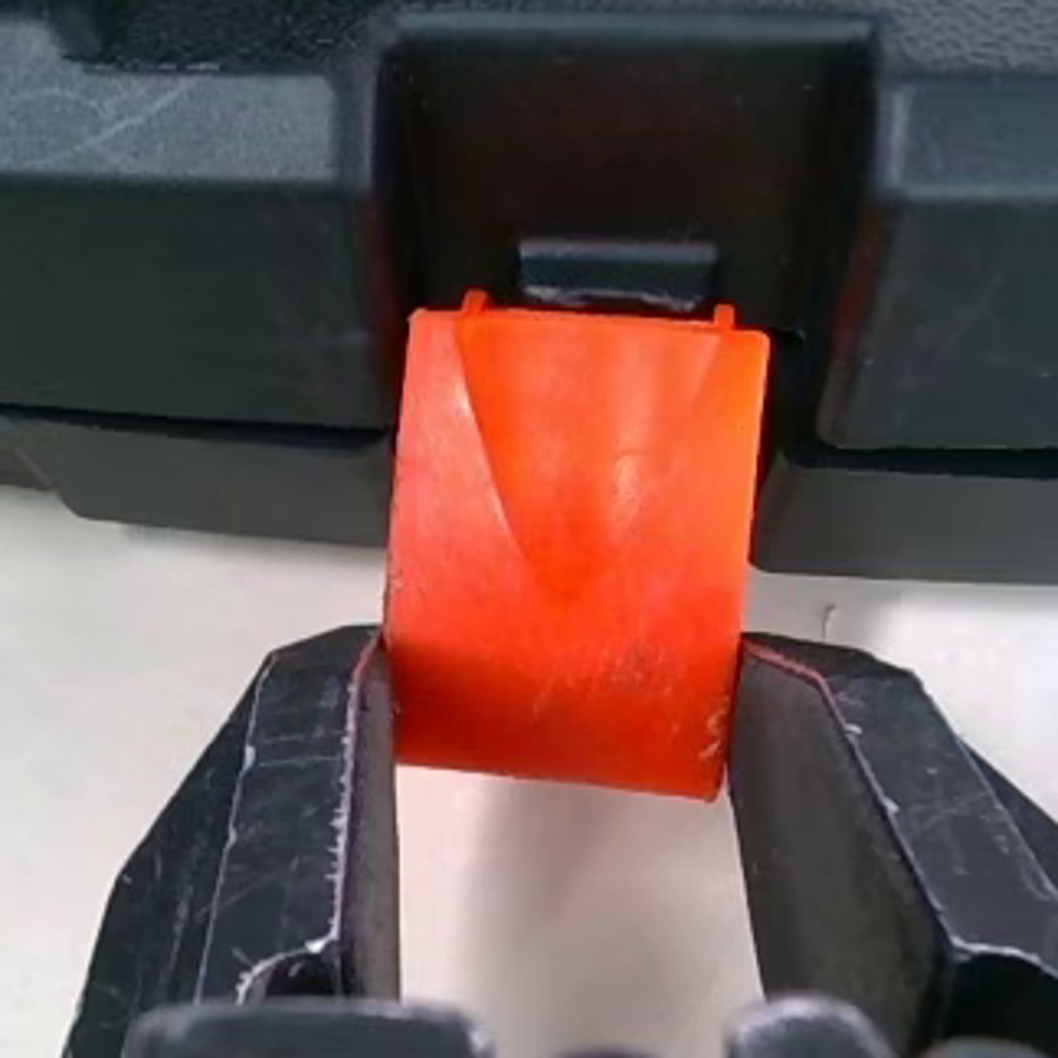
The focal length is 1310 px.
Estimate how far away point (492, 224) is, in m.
0.10
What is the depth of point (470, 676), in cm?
10.0
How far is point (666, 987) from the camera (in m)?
0.13
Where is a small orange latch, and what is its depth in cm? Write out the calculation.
Location: (574, 545)
Endpoints: (549, 777), (591, 313)
Span in the image = √((591 − 549)² + (777 − 313)²) = 466 px
Real span ≈ 3.5 cm
Depth = focal length × real span / span in the image = 1310 × 3.5 / 466 = 9.8 cm
